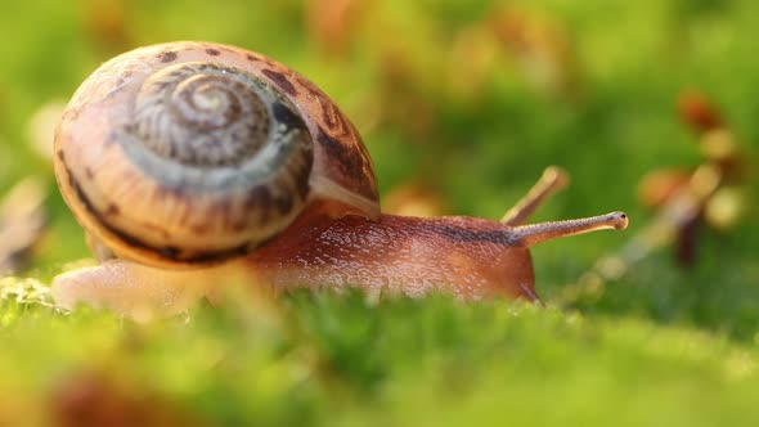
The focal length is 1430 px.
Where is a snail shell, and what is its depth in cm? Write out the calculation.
Pixel: (202, 153)
Edge pixels: (55, 156), (367, 153)
Size in the image = √((367 - 55)² + (156 - 153)²) = 312 px
Real size ≈ 1.8 cm
Distance from the camera = focal length × real size / size in the image = 1430 × 1.8 / 312 = 8.2 cm
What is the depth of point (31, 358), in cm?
6.7
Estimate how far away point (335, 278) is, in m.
0.089
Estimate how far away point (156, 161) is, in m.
0.082
